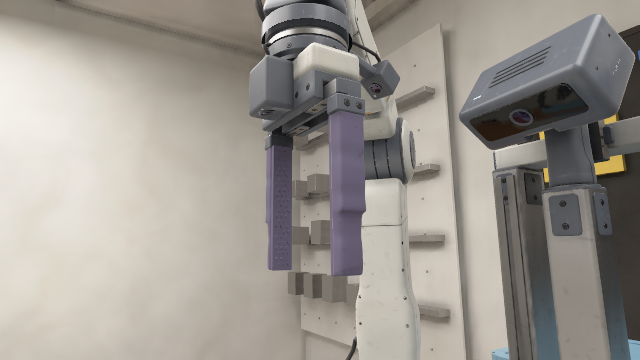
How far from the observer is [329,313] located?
2294 millimetres

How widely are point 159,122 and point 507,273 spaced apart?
88.28 inches

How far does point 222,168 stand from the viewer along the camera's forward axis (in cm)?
250.0

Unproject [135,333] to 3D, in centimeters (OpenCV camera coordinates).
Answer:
(-100.3, 83.5, 209.9)

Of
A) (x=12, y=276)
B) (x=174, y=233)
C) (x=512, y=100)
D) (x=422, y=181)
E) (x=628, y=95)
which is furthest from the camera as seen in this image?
(x=174, y=233)

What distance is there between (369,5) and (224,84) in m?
1.07

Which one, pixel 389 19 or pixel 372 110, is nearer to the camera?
pixel 372 110

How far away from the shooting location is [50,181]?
2.00 m

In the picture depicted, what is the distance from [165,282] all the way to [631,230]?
2.14 metres

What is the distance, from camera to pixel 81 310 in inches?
78.22

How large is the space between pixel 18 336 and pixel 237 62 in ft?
6.46

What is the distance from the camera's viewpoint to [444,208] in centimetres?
163.1

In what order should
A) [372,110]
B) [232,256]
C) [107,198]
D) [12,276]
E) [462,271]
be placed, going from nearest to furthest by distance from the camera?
[372,110] → [462,271] → [12,276] → [107,198] → [232,256]

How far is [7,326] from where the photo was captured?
1825 mm

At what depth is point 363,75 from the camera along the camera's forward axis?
335 millimetres

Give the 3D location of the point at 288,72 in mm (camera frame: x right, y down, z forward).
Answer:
(-22, -74, 265)

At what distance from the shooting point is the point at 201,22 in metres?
2.37

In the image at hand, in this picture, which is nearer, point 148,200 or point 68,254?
point 68,254

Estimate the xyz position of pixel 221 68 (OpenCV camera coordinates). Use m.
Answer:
(-0.664, -0.752, 2.603)

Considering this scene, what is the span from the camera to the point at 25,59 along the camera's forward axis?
79.74 inches

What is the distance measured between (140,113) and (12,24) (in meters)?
0.74

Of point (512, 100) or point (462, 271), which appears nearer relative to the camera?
point (512, 100)

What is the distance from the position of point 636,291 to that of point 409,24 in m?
1.51
